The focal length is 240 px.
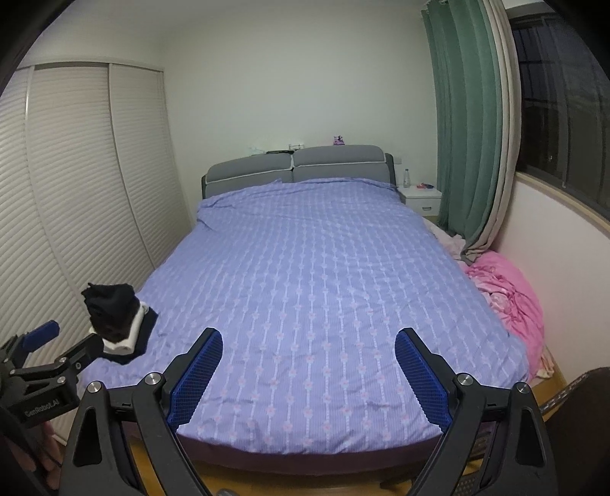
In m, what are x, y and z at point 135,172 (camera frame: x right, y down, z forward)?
(-1.667, -0.875, 1.673)

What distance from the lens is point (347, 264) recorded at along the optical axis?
1.135 meters

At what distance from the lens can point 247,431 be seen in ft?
1.743

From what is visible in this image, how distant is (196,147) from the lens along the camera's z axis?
89.95 inches

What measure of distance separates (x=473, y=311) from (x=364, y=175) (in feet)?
5.499

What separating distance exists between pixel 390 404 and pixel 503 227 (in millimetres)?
1700

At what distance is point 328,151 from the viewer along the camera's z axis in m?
2.138

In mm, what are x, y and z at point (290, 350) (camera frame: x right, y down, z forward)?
(-60, 298, 752)

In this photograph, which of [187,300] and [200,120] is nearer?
[187,300]

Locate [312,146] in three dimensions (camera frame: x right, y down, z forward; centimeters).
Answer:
(4.5, -125.3, 230.0)

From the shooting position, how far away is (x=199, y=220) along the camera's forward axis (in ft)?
6.102

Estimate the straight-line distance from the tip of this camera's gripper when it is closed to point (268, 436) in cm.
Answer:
61.3

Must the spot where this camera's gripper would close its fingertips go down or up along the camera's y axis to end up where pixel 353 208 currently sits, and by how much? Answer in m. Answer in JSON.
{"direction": "up", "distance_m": 0.447}

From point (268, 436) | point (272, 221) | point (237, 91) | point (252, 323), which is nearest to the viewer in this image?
point (268, 436)

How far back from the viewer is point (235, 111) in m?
2.085

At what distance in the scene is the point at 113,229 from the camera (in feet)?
4.705

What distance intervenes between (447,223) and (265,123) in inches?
88.25

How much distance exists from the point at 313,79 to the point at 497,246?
2378mm

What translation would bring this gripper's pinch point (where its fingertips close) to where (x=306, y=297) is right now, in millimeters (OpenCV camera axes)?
(-6, 108, 840)

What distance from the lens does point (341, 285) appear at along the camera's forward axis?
100.6 cm

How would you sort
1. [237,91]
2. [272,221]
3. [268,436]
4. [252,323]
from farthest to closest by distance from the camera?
[237,91]
[272,221]
[252,323]
[268,436]

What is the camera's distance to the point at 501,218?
50.97 inches

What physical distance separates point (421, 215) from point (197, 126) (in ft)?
9.049

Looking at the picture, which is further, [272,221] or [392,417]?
[272,221]

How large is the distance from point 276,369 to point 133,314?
632mm

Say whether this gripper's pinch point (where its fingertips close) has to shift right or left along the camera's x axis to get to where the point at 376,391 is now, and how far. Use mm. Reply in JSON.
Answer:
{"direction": "right", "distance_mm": 202}

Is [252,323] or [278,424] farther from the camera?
[252,323]
